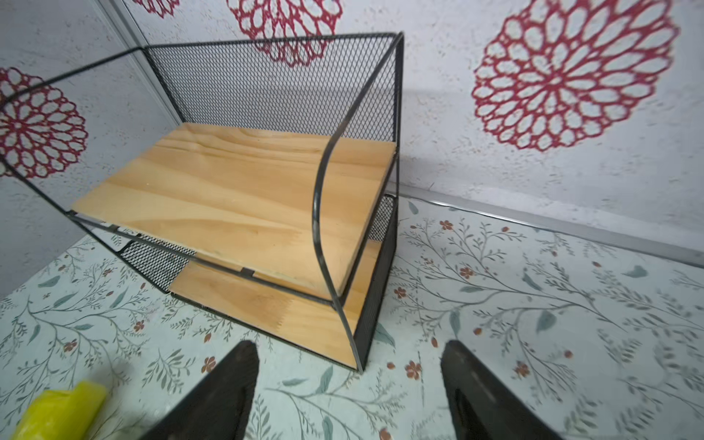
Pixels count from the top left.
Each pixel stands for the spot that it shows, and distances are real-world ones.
Between the point at [256, 317] and the point at [497, 162], the distance is 39.8 centimeters.
Between the point at [256, 317] and the point at [101, 105], the more distant from the lens is the point at [101, 105].
The distance between the camera and the point at [484, 333] comes out to 27.5 centimeters.
In this image, the depth of the point at [497, 162] is roughly 37.4 centimeters.
The distance from the point at [340, 353] to the point at [602, 125] is 39.2 centimeters.
The image puts the point at [602, 125] at a depth of 29.0 centimeters.
The point at [340, 353] is at a depth of 26.8 centimeters.
The point at [607, 387] sits 23.3 centimeters from the camera.
